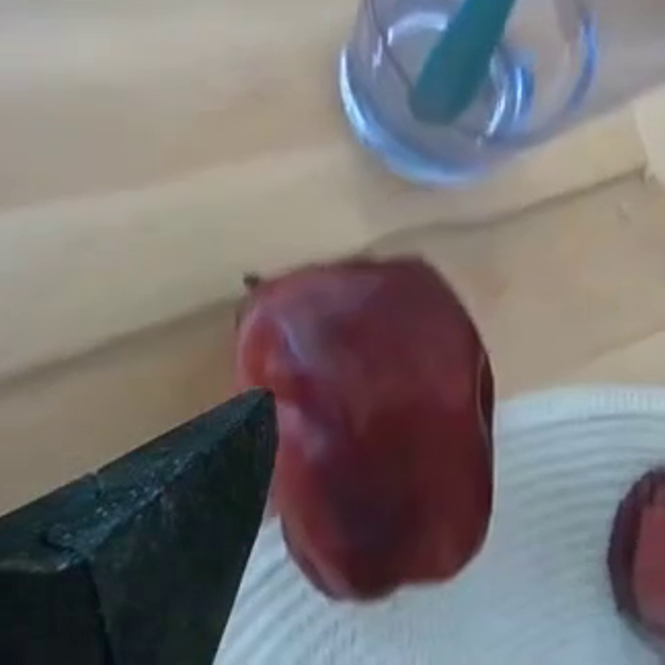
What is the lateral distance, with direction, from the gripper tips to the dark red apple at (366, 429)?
2.3 cm to the left
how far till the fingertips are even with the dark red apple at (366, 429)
approximately 2.6 cm
